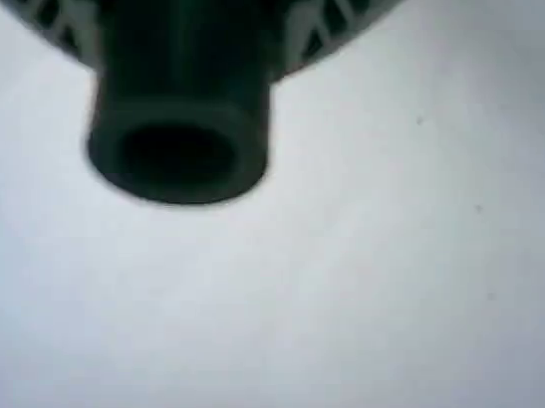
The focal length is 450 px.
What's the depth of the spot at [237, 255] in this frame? 0.225 metres.
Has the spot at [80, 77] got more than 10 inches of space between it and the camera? No.
